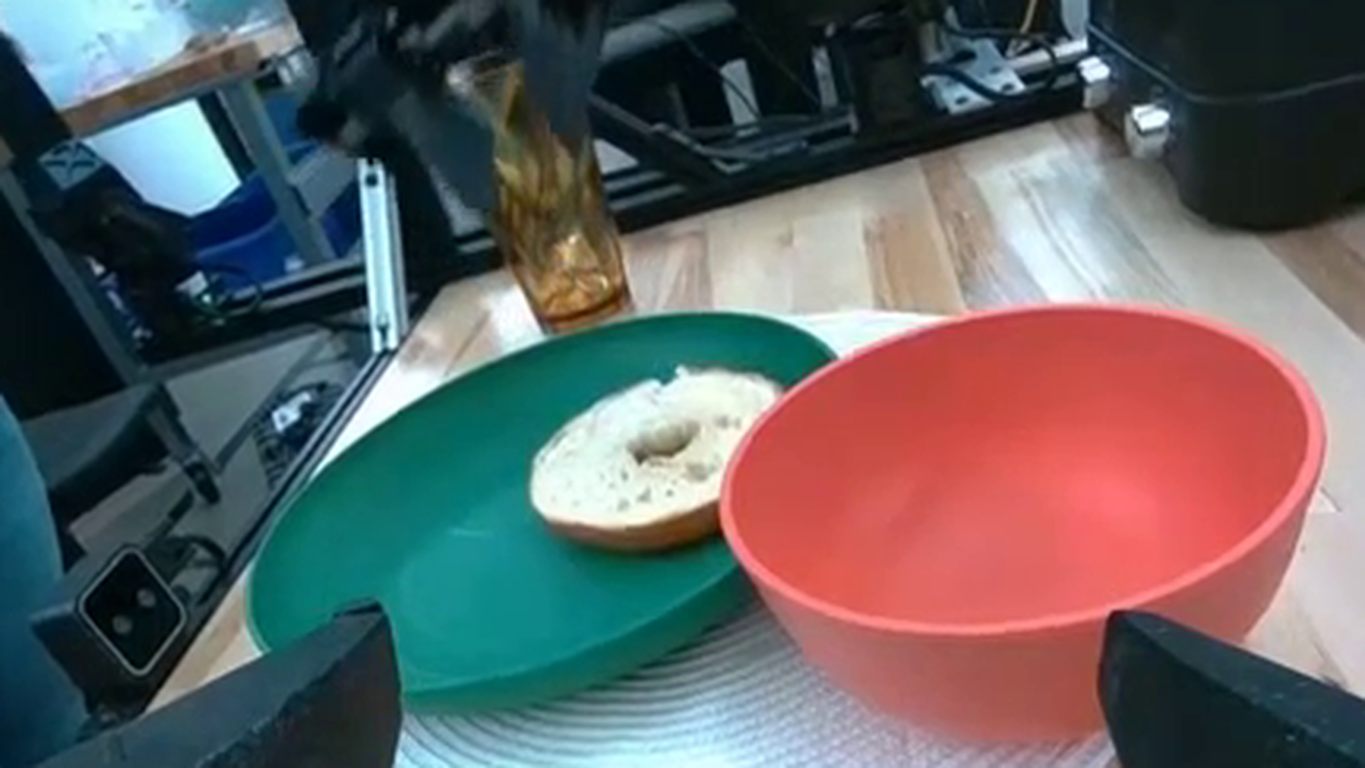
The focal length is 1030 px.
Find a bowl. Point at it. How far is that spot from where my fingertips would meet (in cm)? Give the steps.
Where the fingertips would meet: pixel (758, 657), depth ≈ 10.9 cm
Bowl: pixel (1031, 507), depth ≈ 32.8 cm
Ahead = object depth - fingertip depth = 32.8 - 10.9 = 21.9 cm
Right of the fingertips ≈ 10.9 cm
Down from the fingertips ≈ -1.1 cm
Distance = √(ahead² + right² + down²) = √(21.9² + 10.9² + (-1.1)²) = 24.5 cm
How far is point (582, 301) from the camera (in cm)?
64.6
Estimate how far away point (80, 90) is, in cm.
235.3
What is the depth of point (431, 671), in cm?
37.3
